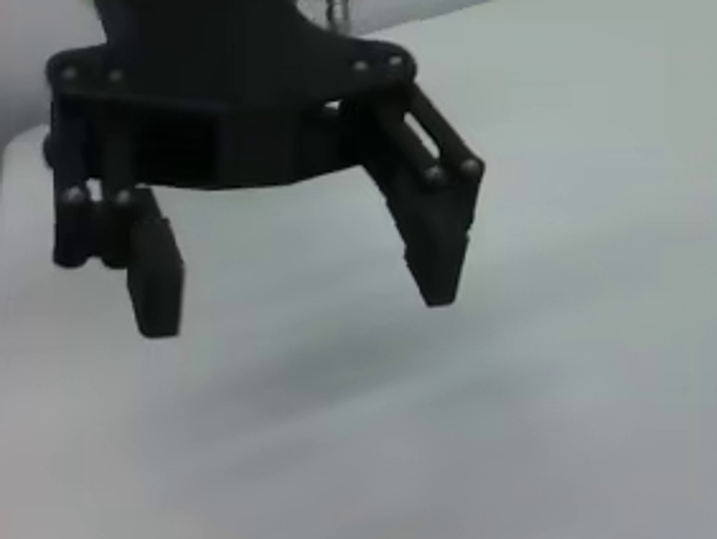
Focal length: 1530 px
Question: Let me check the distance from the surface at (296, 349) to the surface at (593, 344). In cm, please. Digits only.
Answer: 11

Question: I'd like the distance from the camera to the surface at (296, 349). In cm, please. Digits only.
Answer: 57

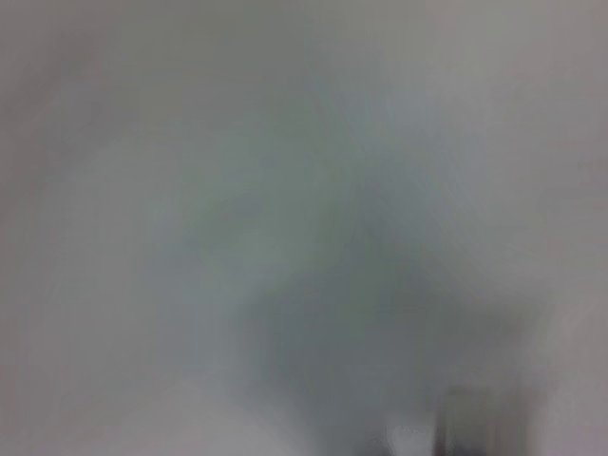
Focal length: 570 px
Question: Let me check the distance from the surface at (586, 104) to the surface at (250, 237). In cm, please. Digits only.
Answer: 12

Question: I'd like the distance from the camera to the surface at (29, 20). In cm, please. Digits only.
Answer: 20

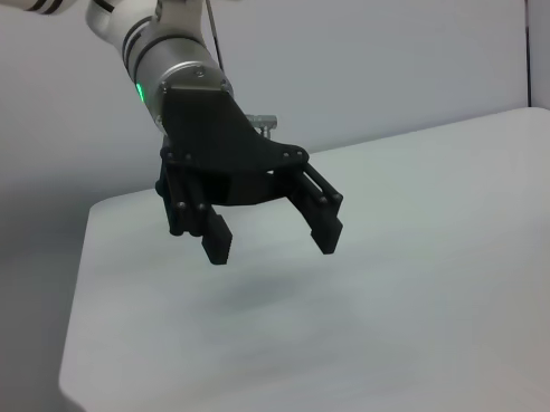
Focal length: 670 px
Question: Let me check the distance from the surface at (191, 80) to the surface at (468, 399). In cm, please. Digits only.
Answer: 26

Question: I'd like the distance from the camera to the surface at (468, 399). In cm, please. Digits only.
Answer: 39

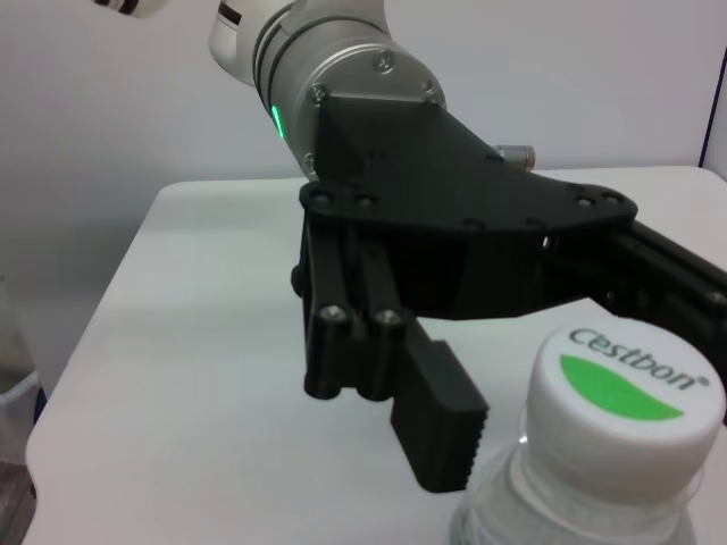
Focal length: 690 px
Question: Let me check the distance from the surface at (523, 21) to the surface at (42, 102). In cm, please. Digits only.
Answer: 48

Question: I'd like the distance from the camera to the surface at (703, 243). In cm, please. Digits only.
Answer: 61

